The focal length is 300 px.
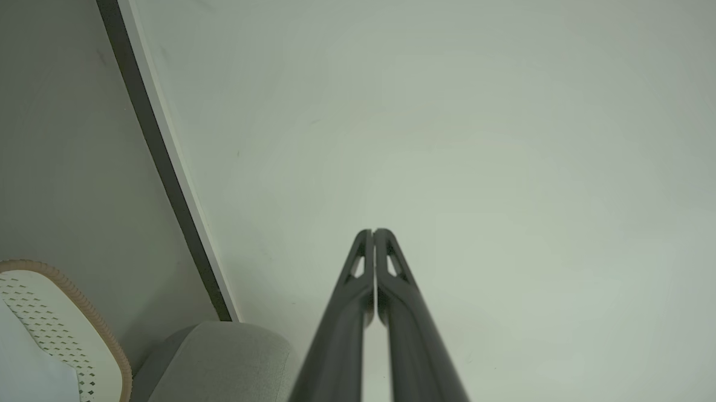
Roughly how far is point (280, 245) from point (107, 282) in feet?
1.194

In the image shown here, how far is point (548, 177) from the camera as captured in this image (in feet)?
2.121

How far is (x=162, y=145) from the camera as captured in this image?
26.02 inches

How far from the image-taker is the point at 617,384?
1030 millimetres

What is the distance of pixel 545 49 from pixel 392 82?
0.920 ft

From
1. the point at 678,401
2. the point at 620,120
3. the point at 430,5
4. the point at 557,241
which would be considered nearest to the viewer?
the point at 430,5

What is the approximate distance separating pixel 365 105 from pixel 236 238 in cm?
48.6

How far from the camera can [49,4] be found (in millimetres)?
448

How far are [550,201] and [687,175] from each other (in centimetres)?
30.1

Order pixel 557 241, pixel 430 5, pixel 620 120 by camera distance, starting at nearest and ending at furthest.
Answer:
pixel 430 5 < pixel 620 120 < pixel 557 241

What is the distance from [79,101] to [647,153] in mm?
1106

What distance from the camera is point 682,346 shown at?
90.4 cm

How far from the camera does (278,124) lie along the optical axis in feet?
2.064

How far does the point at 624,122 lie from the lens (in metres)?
0.574

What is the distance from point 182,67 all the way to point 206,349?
56.8 cm

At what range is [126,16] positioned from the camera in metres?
0.535

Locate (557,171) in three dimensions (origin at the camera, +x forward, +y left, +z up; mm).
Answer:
(638, -443, 67)

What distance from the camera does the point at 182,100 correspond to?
0.618m

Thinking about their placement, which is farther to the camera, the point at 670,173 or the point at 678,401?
the point at 678,401

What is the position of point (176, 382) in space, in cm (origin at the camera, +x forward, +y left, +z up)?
(53.6, 34.0, -34.2)

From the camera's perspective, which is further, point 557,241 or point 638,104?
point 557,241

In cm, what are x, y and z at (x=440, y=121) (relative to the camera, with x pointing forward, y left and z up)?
(60.4, -16.8, 16.2)

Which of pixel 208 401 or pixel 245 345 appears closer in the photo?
pixel 208 401
